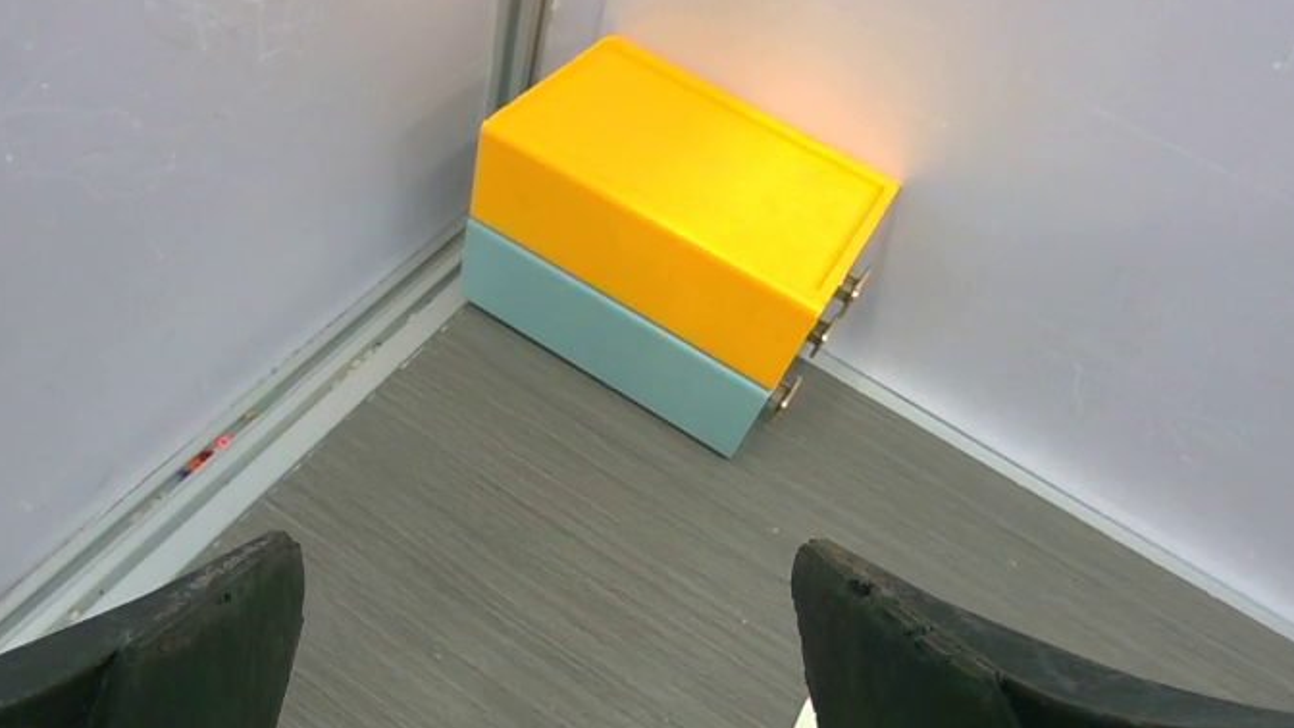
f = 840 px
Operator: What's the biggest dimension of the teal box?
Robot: 226 mm.
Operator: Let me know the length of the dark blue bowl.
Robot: Dark blue bowl not visible.
